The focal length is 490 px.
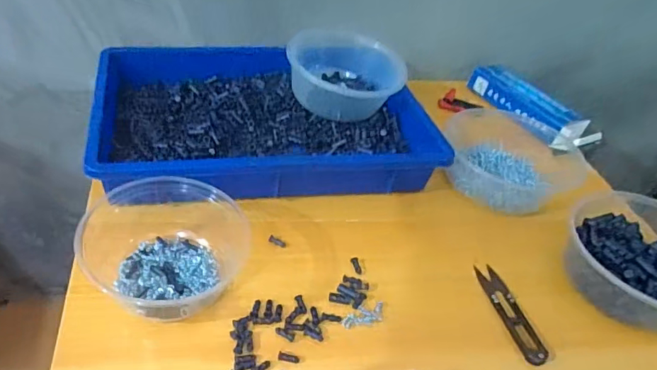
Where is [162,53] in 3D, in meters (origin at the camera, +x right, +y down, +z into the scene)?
(-0.225, -0.177, 0.646)

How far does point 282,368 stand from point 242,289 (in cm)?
7.9

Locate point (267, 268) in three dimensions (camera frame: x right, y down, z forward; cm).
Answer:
(-5.7, 7.7, 44.2)

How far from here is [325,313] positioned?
41.8 cm

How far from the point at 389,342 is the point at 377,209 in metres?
0.156

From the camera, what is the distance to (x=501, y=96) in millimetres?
736

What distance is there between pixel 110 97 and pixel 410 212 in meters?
0.367

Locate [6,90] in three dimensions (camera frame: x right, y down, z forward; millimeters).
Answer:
(-462, -138, 651)

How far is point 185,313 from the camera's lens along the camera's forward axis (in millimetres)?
376

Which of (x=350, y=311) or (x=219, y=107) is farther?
(x=219, y=107)

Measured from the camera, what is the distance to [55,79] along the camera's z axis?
65.5 cm

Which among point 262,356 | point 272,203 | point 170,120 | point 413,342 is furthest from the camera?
point 170,120

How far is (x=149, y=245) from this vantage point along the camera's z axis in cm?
42.7

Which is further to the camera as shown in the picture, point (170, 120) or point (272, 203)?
point (170, 120)

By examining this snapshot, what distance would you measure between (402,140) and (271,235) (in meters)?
0.215

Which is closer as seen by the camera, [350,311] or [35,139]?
[350,311]

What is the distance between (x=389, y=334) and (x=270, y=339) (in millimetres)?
102

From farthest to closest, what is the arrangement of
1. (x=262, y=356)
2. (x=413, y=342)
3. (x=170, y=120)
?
1. (x=170, y=120)
2. (x=413, y=342)
3. (x=262, y=356)

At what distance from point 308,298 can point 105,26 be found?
45.8cm

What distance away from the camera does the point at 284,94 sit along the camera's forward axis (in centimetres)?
63.5

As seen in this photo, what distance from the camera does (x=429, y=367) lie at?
0.405 m

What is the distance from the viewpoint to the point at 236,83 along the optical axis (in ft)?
2.091

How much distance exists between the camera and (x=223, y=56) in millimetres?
680
